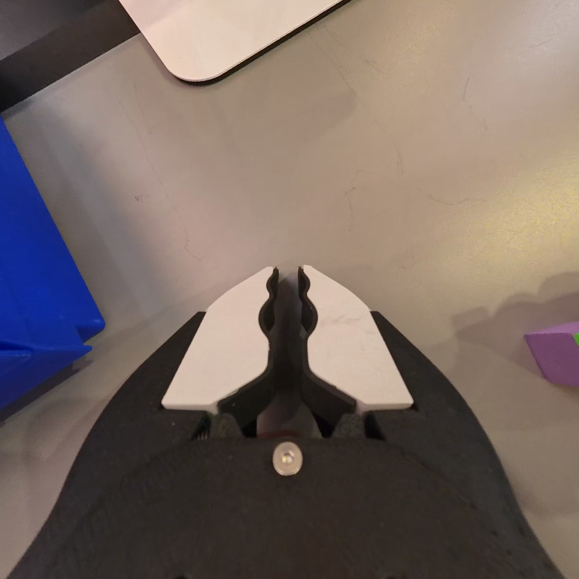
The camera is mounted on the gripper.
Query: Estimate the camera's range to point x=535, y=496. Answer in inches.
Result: 4.7 inches
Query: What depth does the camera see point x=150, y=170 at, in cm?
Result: 16.6 centimetres
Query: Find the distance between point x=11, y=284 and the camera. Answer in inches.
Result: 4.0 inches
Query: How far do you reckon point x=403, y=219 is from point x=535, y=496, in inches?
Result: 6.1 inches
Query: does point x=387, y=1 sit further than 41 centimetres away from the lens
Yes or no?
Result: no
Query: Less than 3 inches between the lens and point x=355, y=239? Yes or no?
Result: no
